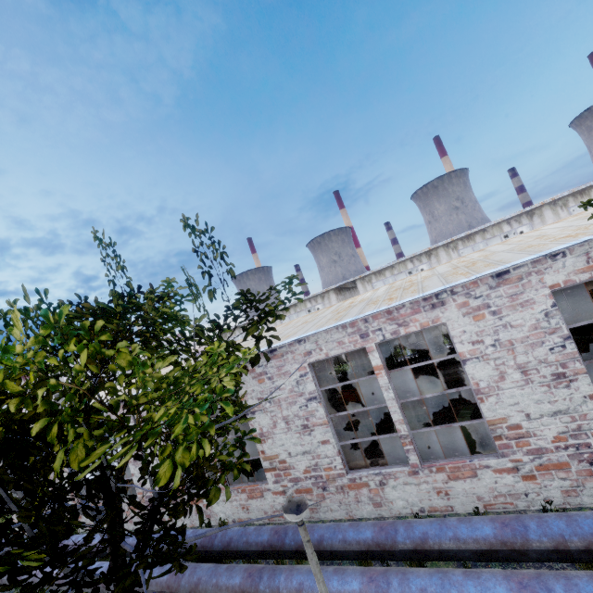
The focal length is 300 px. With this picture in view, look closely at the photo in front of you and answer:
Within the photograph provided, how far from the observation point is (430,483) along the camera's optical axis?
7.12m

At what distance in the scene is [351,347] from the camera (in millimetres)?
7758

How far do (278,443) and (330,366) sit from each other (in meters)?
12.6

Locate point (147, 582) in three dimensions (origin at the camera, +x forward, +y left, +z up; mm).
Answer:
(3215, 1612, -3099)

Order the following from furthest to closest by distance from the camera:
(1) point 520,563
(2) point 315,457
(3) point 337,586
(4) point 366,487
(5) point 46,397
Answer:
1. (2) point 315,457
2. (4) point 366,487
3. (1) point 520,563
4. (3) point 337,586
5. (5) point 46,397

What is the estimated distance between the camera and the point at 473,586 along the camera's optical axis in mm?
3969

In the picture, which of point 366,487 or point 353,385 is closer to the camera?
point 366,487

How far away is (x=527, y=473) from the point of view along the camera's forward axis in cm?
632

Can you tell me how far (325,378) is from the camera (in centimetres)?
1148

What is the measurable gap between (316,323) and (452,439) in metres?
5.97

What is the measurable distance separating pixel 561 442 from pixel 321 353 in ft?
17.5

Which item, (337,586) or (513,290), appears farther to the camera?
(513,290)

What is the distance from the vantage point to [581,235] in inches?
241

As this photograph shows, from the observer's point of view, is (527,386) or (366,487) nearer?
(527,386)

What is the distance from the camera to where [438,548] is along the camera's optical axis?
16.2 feet

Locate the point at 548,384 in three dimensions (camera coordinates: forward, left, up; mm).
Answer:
(6098, -5173, -1801)

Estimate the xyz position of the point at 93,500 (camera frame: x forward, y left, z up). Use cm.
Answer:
(223, 153, -153)

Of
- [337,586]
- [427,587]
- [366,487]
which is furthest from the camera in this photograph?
[366,487]

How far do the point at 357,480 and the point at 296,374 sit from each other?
124 inches

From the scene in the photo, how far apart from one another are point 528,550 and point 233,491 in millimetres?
7942

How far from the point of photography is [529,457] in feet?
20.6

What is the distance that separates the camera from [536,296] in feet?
20.0

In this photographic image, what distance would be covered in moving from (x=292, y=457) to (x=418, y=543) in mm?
4208
